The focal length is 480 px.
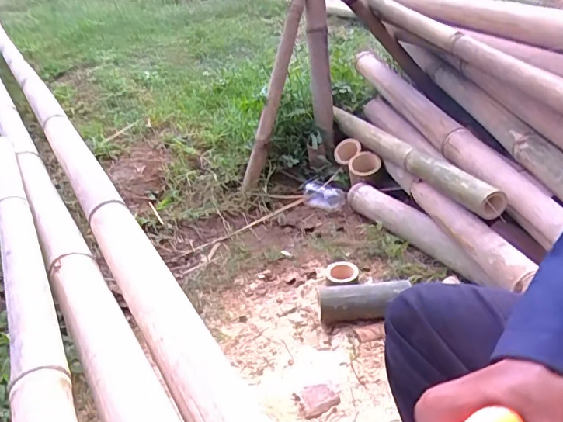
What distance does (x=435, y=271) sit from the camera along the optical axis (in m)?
0.942

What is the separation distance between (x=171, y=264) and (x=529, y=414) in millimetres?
894

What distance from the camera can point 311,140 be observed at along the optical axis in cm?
126.1

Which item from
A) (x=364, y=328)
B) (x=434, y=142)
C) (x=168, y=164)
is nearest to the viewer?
(x=364, y=328)

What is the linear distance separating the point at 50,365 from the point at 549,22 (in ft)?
3.332

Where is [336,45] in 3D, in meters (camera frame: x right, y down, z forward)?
(0.217, -0.653, 1.882)

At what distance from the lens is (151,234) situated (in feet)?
3.711

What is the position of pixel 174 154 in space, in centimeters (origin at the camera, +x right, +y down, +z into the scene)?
(-30.3, -15.9, 134.9)

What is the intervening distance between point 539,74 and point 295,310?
0.615 metres

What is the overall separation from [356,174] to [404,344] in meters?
0.687

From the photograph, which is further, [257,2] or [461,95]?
[257,2]

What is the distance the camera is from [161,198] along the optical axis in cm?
123.6

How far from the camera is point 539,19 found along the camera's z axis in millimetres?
940

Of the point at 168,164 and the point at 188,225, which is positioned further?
the point at 168,164

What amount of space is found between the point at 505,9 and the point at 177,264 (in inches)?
34.87

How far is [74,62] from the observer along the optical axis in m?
2.177

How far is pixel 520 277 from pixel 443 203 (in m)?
0.224

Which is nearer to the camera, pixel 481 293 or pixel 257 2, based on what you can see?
pixel 481 293

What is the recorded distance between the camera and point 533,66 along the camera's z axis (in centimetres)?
87.6

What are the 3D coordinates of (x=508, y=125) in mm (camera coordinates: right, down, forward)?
(474, -179, 998)

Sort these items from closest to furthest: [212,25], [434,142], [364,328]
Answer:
[364,328] → [434,142] → [212,25]

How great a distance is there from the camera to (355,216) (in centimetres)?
113.4

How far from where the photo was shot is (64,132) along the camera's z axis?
1106mm
